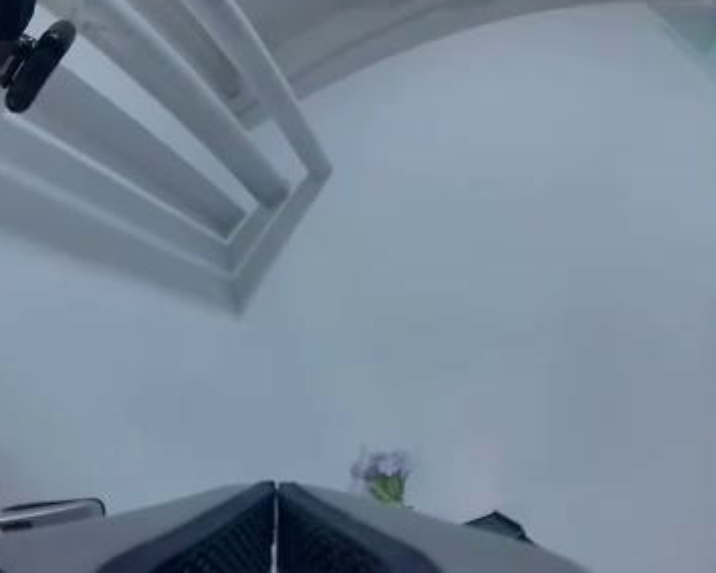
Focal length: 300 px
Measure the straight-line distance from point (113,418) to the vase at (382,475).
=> 66cm
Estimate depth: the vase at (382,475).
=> 70cm
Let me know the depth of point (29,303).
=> 37cm
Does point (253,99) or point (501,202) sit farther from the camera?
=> Point (253,99)
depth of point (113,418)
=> 46cm
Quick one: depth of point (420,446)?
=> 81cm
